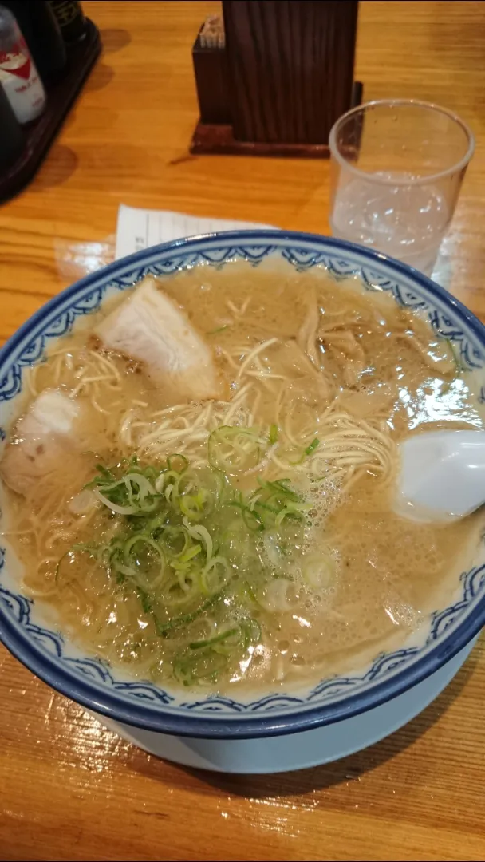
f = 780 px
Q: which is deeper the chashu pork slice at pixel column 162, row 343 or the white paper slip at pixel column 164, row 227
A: The white paper slip.
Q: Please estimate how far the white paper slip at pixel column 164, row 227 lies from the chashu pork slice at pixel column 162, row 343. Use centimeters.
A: 10.1 centimeters.
